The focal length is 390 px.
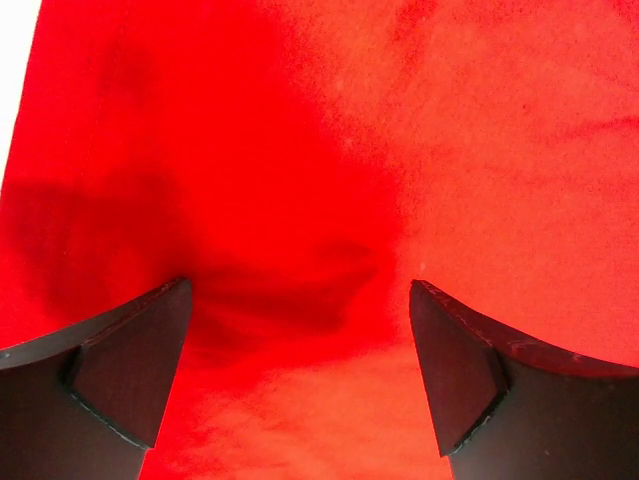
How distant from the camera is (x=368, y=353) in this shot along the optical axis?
165 mm

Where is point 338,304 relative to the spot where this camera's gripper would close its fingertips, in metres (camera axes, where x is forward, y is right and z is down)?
(0.002, 0.016, 0.007)

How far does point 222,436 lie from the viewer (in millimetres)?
168

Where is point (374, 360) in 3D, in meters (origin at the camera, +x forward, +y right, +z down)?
(0.167, 0.027, 0.050)

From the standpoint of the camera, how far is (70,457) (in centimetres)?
8.0

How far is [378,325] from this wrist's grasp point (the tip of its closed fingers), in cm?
3.8

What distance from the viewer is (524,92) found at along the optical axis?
0.431ft

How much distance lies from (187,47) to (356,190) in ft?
0.222

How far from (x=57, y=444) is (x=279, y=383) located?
0.097 meters

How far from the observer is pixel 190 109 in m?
0.114

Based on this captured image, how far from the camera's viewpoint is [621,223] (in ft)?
0.513

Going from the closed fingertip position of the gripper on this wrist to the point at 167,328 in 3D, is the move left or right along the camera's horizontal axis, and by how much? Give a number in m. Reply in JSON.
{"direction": "left", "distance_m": 0.042}

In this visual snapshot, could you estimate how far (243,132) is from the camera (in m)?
0.120

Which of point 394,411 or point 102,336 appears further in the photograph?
point 394,411

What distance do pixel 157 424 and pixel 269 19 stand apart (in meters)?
0.124

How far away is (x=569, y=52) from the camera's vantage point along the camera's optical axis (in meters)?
0.127

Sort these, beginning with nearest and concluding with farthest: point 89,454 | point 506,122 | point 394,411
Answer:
point 89,454, point 506,122, point 394,411

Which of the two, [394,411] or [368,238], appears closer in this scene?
[368,238]

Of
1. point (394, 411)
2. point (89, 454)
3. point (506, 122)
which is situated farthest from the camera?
point (394, 411)

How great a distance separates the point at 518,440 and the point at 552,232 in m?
0.112

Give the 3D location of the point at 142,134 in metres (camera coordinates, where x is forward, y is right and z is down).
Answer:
(0.114, -0.050, -0.032)

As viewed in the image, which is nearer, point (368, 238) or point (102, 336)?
point (102, 336)

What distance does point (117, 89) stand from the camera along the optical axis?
107mm

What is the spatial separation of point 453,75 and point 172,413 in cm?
16.3

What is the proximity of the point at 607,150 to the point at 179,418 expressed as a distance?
195 mm

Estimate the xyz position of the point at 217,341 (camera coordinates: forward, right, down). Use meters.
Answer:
(0.149, -0.036, 0.037)

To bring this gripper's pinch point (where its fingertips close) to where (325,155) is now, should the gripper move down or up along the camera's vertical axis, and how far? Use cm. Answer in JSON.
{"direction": "up", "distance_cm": 4.6}
